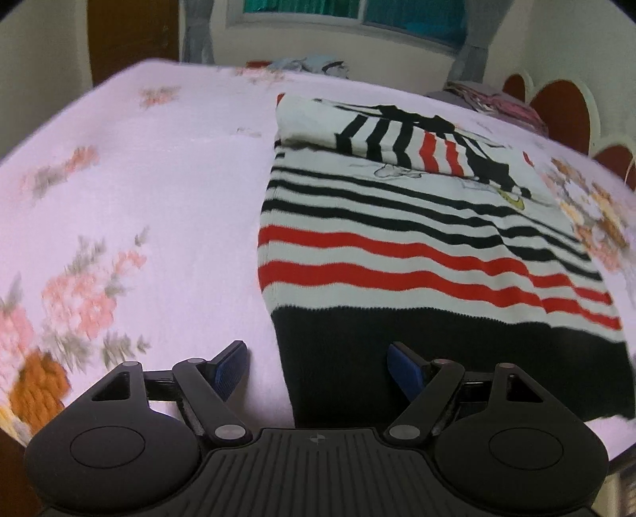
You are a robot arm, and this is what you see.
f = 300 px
depth at the spot at pixel column 545, row 241: 0.263 metres
the spot at pixel column 545, row 241 distance from the spot at pixel column 94, row 171: 0.509 metres
the spot at pixel column 352, row 271 distance to camera: 0.194 metres
the spot at pixel column 192, row 388 distance to camera: 0.080 metres
line length the spot at pixel column 394, row 193 to the spot at pixel column 352, row 271: 0.125 metres
